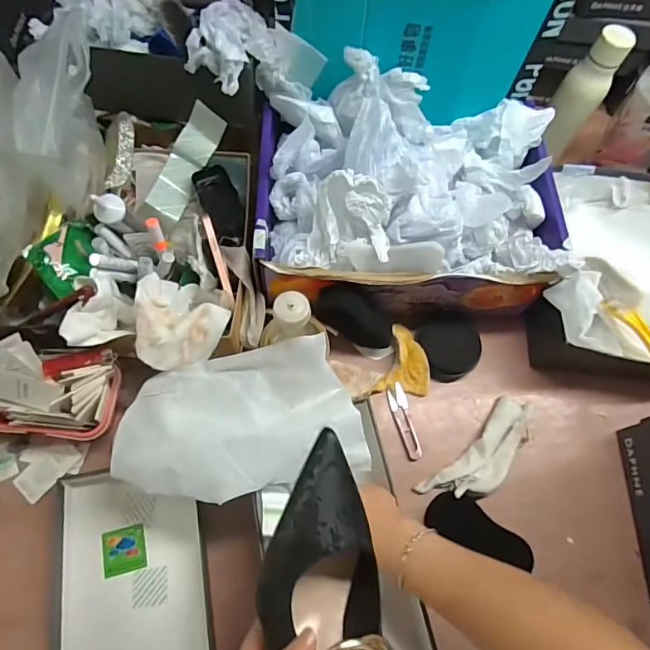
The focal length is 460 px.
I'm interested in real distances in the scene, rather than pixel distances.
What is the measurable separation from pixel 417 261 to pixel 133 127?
43.3cm

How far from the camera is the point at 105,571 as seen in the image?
544 mm

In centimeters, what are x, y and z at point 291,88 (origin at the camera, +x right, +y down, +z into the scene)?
(-4.5, -31.9, 62.3)

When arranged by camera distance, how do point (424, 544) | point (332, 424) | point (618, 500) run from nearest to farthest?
point (424, 544), point (332, 424), point (618, 500)

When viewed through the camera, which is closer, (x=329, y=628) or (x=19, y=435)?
(x=329, y=628)

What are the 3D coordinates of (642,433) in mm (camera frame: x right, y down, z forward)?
(405, 138, 589)

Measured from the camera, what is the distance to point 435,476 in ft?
1.967

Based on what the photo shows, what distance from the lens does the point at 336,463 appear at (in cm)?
32.0

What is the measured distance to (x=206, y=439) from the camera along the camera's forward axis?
1.599 feet

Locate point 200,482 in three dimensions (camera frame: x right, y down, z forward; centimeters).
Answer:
(-12.6, 15.9, 46.8)

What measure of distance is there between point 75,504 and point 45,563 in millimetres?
70

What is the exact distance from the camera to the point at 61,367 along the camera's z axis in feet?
1.790

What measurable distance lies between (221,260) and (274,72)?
0.856 ft

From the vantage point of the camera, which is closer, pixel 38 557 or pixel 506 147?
pixel 38 557

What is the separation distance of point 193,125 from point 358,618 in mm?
627

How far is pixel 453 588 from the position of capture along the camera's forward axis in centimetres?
36.1

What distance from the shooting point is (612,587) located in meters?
0.573

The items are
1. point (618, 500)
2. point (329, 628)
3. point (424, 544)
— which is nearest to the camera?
point (329, 628)

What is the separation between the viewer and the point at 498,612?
33.2 centimetres

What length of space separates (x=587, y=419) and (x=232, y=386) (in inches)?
19.66

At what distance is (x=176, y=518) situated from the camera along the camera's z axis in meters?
0.573

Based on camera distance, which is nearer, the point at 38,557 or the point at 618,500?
the point at 38,557

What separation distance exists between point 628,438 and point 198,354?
0.569 m
